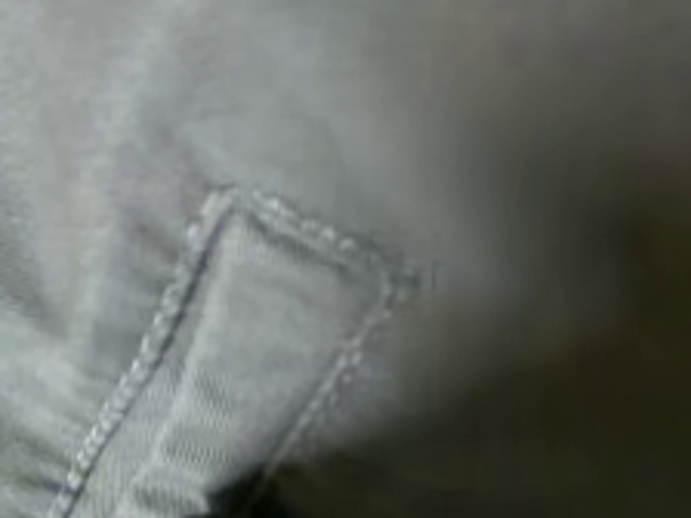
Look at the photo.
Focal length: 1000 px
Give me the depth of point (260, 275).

about 92 millimeters

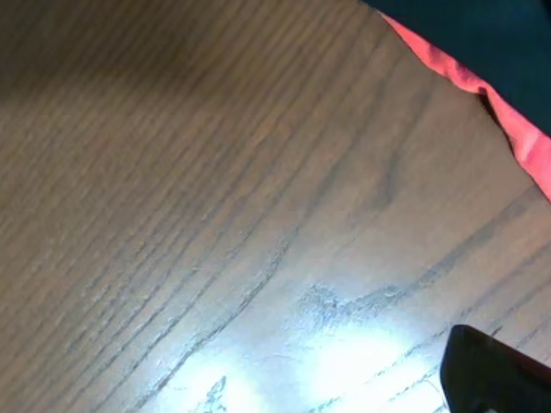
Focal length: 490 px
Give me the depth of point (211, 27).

about 189 millimeters

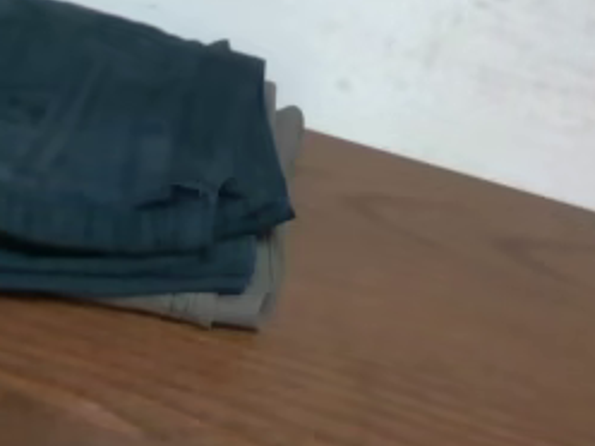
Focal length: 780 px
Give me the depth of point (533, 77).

about 578 millimeters

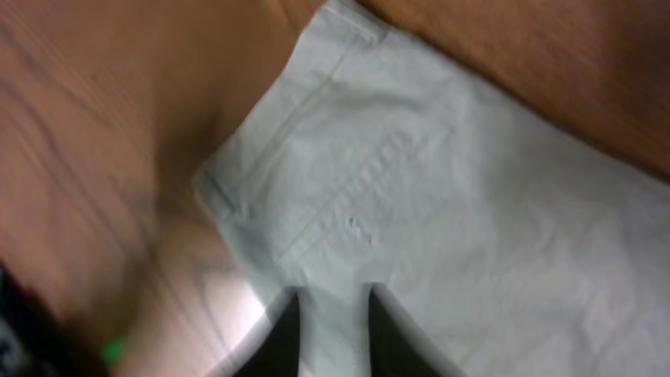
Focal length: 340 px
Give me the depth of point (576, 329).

about 234 millimeters

